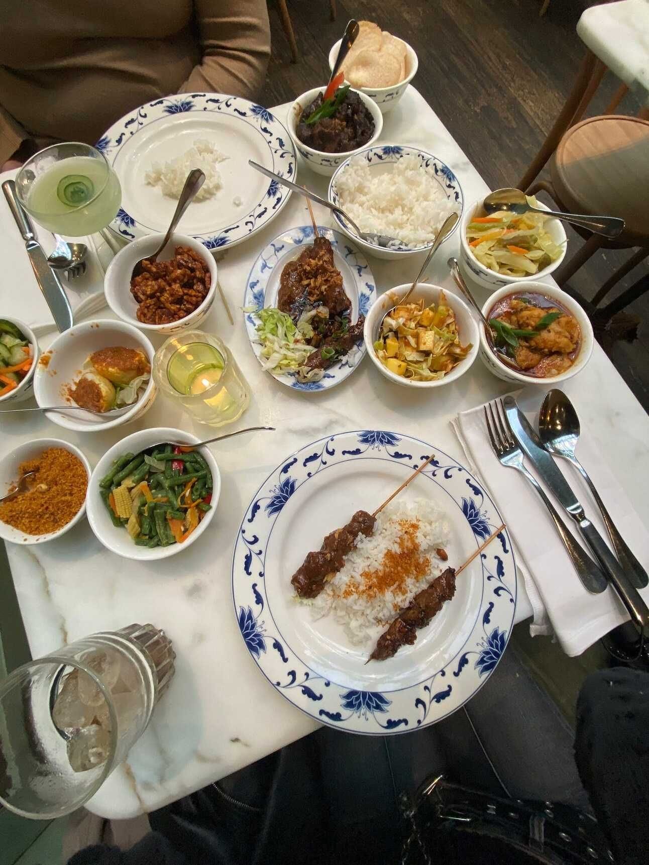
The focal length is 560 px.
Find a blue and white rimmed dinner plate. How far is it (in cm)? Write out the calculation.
Pixel: (323, 640)
Edge pixels: (315, 443), (421, 726)
Size in the image = √((421 − 315)² + (726 − 443)²) = 302 px
Real size ≈ 25.9 cm
Depth = focal length × real size ÷ size in the image = 560 × 25.9 ÷ 302 = 48.0 cm
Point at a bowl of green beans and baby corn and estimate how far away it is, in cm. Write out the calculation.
Pixel: (153, 493)
Edge pixels: (101, 541), (207, 448)
Size in the image = √((207 − 101)² + (541 − 448)²) = 141 px
Real size ≈ 12.3 cm
Depth = focal length × real size ÷ size in the image = 560 × 12.3 ÷ 141 = 48.9 cm
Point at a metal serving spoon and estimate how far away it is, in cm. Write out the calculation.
Pixel: (334, 208)
Edge pixels: (247, 161), (402, 245)
Size in the image = √((402 − 247)² + (245 − 161)²) = 176 px
Real size ≈ 18.0 cm
Depth = focal length × real size ÷ size in the image = 560 × 18.0 ÷ 176 = 57.3 cm
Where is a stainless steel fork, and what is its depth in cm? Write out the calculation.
Pixel: (516, 462)
Edge pixels: (484, 407), (601, 590)
Size in the image = √((601 − 484)² + (590 − 407)²) = 217 px
Real size ≈ 20.1 cm
Depth = focal length × real size ÷ size in the image = 560 × 20.1 ÷ 217 = 51.9 cm
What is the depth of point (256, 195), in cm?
62.8
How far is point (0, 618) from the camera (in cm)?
77.2
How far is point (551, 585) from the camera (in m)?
0.480
